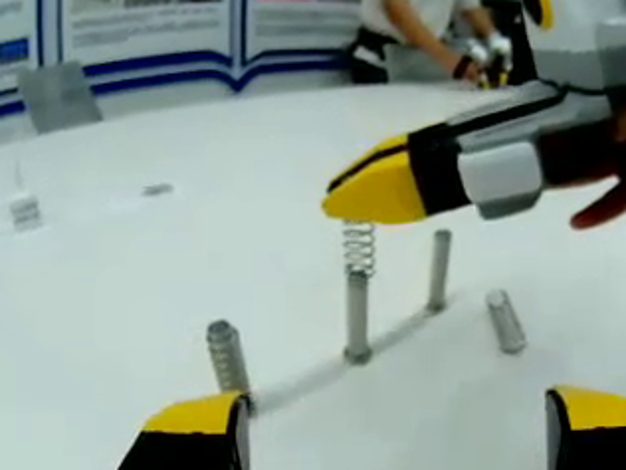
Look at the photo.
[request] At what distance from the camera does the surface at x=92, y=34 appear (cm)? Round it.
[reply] Approximately 171 cm.
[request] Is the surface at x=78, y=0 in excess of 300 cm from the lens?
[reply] No.
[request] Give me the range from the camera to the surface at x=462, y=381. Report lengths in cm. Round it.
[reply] Approximately 22 cm.
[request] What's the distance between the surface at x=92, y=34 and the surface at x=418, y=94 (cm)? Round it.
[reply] Approximately 162 cm.
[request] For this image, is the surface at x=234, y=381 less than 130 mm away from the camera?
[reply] No.
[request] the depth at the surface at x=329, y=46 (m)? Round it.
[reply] Approximately 2.51 m.
